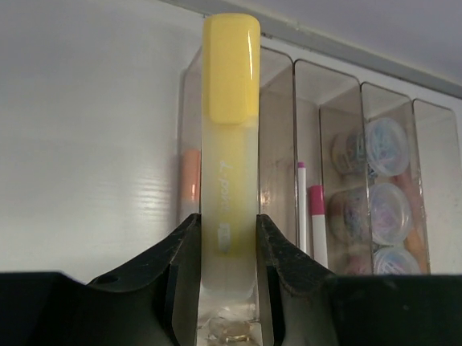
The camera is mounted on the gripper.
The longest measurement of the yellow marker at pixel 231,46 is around 11.5 cm.
